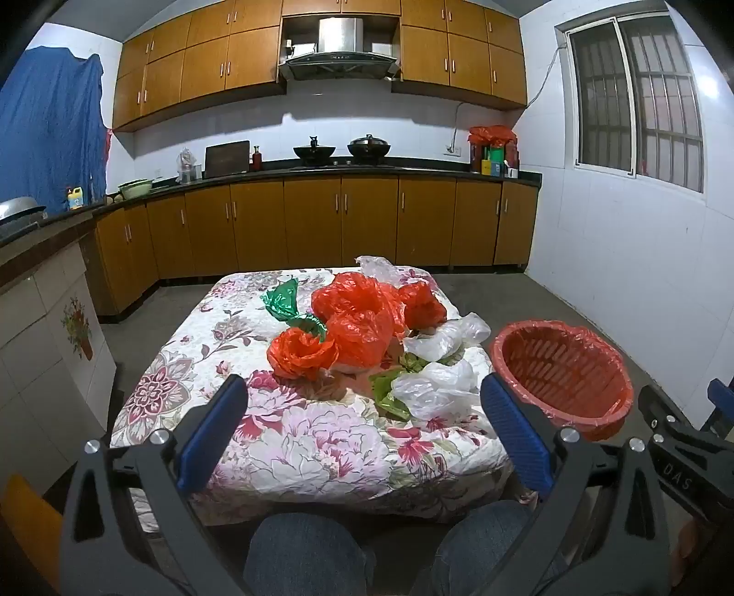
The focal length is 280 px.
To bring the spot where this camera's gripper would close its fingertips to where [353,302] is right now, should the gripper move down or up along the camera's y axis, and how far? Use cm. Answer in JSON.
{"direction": "up", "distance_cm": 3.0}

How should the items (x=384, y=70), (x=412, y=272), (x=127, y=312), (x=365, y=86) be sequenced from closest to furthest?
(x=412, y=272) → (x=127, y=312) → (x=384, y=70) → (x=365, y=86)

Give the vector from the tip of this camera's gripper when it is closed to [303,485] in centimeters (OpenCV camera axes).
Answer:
(-6.3, 15.5, 10.7)

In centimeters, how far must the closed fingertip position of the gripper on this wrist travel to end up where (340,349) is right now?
22.0

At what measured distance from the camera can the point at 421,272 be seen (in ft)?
2.38

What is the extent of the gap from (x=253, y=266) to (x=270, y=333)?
157.1 centimetres

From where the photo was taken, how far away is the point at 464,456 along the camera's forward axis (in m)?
0.26

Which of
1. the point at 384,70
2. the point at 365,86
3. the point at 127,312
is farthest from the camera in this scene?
the point at 365,86

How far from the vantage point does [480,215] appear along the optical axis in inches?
74.48

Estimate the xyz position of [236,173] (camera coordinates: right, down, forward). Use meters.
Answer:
(-1.074, -1.048, 1.994)

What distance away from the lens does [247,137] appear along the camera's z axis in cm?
193.8

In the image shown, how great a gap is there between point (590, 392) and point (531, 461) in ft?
1.81

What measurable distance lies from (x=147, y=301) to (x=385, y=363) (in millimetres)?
2075

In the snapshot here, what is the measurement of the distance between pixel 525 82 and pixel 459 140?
2.900ft

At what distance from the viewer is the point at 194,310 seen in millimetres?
539

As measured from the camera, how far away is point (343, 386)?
0.36 metres

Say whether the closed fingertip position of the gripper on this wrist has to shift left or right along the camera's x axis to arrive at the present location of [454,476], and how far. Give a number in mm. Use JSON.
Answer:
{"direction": "right", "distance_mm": 95}

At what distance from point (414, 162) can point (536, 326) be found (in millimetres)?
2090

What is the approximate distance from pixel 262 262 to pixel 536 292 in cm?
200.4

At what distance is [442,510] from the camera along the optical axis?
0.900 ft

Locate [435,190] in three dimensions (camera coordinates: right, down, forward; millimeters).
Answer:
(476, -745, 1790)

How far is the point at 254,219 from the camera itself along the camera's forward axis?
174.3 cm

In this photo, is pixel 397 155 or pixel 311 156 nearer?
pixel 311 156

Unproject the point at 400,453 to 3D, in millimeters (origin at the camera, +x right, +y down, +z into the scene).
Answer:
(36, 159, 260)

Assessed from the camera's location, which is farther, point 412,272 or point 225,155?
point 225,155

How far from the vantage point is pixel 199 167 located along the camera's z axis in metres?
1.89

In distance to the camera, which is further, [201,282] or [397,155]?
[397,155]
